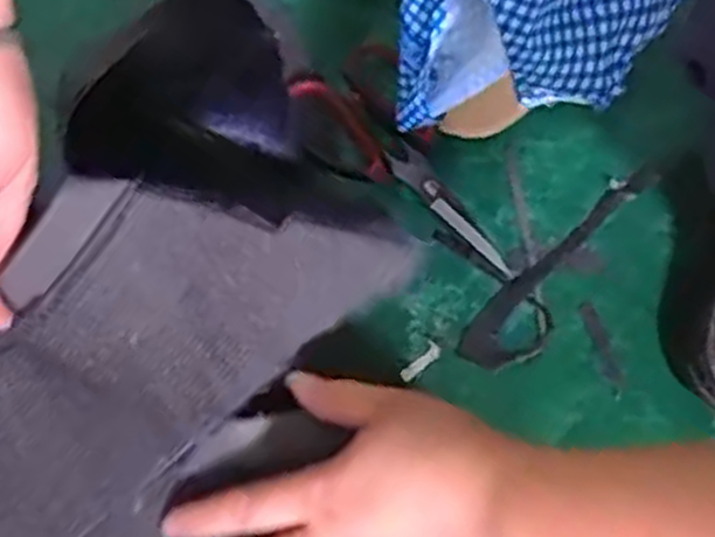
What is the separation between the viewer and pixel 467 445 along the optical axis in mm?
336

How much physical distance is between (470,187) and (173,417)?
0.948 feet

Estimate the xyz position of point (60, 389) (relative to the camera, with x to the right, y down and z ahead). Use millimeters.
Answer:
(-126, 51, 378)

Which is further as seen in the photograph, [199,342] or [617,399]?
[617,399]

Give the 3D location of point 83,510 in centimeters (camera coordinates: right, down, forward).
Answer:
(-11.3, 10.0, 36.7)

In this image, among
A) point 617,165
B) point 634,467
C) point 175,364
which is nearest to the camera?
point 634,467

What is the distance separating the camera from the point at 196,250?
1.208 ft

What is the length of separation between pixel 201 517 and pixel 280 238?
0.124 metres

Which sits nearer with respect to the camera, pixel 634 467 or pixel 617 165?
pixel 634 467

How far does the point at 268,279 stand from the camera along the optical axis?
36.3 cm

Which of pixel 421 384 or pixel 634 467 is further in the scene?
pixel 421 384

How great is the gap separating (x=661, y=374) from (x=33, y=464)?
1.194 feet

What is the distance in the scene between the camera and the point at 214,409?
375mm

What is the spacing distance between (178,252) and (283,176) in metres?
0.215

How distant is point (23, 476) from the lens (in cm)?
37.0

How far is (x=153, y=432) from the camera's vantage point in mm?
377

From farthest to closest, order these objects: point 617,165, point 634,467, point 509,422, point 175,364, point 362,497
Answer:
point 617,165 → point 509,422 → point 175,364 → point 362,497 → point 634,467

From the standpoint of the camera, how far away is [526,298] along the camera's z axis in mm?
564

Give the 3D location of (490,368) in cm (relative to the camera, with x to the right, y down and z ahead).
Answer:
(8.1, 6.1, 54.8)

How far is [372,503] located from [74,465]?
12.8 centimetres

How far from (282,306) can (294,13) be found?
0.353 meters

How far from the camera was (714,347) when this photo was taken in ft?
1.714

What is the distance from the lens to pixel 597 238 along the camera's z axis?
576 mm
